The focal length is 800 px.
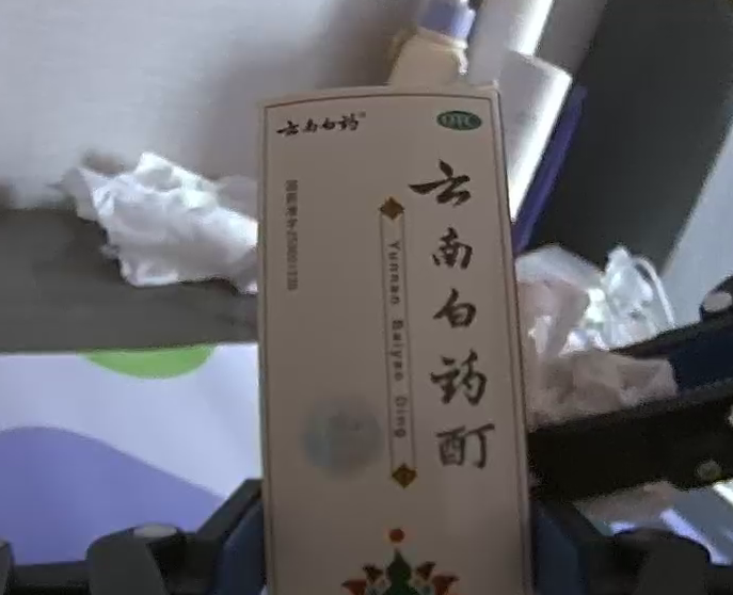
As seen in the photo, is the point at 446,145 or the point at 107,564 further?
the point at 446,145

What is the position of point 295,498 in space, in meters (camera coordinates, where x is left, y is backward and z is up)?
(0.013, -0.141, -0.036)

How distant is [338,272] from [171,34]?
34.3 cm

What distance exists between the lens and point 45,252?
0.401 m

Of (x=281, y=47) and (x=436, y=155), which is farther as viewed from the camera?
(x=281, y=47)

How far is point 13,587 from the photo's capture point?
0.084 meters

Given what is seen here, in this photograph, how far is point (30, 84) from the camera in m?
0.401

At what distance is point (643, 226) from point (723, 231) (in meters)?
0.101

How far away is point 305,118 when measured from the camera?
0.147 metres

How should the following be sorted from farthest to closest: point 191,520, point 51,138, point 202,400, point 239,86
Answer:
point 239,86, point 51,138, point 202,400, point 191,520

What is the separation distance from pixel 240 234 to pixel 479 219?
30.6cm

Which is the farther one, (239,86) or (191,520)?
(239,86)

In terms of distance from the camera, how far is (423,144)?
0.471ft

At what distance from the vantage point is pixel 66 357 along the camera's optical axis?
0.324m

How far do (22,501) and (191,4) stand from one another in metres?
0.300

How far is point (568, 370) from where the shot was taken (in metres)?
0.164

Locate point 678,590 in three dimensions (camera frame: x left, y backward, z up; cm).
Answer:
(-3.5, -8.2, -3.3)

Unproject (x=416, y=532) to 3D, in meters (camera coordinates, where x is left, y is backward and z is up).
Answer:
(-0.009, -0.138, -0.042)

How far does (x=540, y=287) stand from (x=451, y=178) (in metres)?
0.047

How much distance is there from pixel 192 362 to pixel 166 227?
3.59 inches

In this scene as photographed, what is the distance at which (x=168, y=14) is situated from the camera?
0.425 metres

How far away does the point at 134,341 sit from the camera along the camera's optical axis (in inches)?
14.03

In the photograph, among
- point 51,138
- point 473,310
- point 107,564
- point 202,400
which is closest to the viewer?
point 107,564
